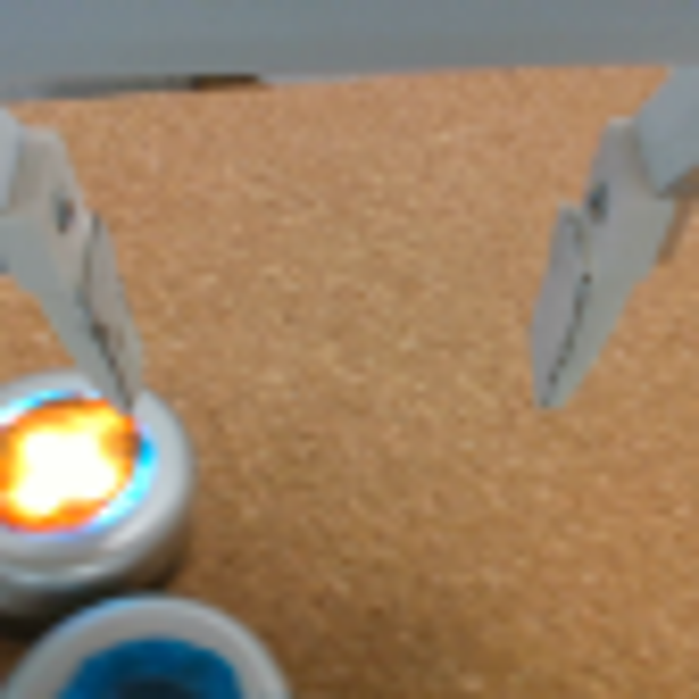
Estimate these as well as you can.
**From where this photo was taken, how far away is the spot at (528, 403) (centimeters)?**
About 32.4 centimeters

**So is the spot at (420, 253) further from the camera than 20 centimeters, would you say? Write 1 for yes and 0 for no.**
1

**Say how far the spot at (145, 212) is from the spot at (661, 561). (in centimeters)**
About 23.1 centimeters

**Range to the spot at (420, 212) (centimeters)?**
About 38.3 centimeters

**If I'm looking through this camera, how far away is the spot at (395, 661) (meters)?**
About 0.252 meters

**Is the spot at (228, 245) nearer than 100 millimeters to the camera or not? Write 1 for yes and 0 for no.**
0

